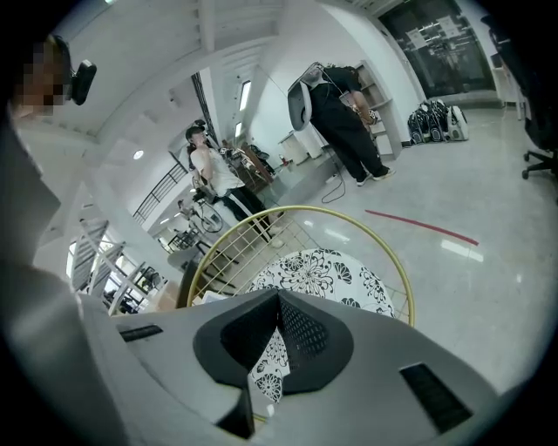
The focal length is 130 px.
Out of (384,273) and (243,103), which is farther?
(243,103)

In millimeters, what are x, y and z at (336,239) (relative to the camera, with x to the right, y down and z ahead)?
(479, 131, 1049)

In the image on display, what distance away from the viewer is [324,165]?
6.290 ft

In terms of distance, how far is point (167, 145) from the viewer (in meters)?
5.374

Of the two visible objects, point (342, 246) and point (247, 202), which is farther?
point (247, 202)

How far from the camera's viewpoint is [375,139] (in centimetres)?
128.5

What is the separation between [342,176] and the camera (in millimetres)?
1794

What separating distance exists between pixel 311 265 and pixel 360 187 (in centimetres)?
137.8

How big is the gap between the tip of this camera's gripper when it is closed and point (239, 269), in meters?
1.754

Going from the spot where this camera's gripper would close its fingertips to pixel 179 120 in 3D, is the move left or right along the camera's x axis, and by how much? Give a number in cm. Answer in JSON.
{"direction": "left", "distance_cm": 498.0}

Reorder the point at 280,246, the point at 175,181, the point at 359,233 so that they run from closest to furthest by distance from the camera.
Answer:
the point at 359,233, the point at 280,246, the point at 175,181

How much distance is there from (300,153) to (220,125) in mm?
2737

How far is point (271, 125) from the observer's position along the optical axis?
11.248 feet

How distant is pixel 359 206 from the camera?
1126 mm

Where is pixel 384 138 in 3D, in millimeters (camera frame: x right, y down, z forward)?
(1272, -1016, 1169)

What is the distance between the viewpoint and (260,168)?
3.335m

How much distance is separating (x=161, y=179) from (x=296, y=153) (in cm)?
741.6

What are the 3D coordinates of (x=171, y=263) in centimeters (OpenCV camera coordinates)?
(-122.2, 45.7, 122.6)

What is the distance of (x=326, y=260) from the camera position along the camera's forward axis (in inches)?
13.37

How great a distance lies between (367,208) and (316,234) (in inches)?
21.04

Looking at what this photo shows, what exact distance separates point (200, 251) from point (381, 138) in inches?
107.59

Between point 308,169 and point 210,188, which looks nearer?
point 210,188

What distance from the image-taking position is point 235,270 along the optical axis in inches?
67.69

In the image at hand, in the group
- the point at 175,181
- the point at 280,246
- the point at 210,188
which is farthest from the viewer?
the point at 175,181

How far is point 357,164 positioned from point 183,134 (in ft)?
28.669

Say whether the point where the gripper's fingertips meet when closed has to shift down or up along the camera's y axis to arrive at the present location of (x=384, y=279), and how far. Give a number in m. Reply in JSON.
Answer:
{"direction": "down", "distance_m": 0.254}

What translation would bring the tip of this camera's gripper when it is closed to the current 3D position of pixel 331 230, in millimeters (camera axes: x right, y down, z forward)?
(492, 11, 1055)
